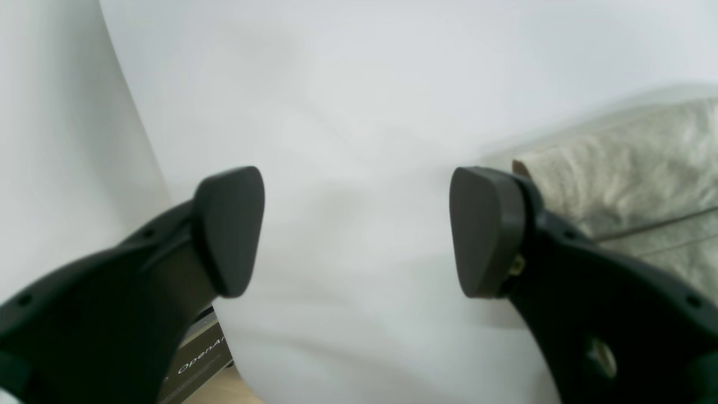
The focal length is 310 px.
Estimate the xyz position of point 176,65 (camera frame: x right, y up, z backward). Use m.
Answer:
(-0.154, 0.115, -0.248)

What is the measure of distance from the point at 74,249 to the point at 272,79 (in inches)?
16.22

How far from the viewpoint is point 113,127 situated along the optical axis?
1.414 ft

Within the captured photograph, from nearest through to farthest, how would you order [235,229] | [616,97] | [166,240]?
[166,240] → [235,229] → [616,97]

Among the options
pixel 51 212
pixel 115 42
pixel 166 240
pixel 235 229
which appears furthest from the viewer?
pixel 51 212

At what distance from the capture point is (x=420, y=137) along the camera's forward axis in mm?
169

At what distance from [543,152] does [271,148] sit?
17.5 centimetres

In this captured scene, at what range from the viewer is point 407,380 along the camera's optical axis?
0.723ft

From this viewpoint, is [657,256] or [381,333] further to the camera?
[381,333]

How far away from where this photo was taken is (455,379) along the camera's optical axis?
200 millimetres

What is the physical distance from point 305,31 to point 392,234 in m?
0.136

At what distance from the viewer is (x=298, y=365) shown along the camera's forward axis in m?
0.278

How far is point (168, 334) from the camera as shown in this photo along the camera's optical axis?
0.070 meters

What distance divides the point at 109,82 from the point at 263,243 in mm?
381

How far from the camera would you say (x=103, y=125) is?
424 millimetres

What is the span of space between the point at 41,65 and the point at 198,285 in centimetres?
51.0

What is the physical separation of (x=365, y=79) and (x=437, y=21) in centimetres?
4.7

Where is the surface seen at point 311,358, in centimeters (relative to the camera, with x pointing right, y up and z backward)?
(-4.7, -13.4, -26.7)

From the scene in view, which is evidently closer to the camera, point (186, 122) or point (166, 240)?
point (166, 240)

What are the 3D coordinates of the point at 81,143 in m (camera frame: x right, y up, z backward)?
(-0.387, 0.085, -0.410)

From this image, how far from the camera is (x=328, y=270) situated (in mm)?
229

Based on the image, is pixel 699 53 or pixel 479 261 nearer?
pixel 479 261

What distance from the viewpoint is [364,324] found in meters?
0.226
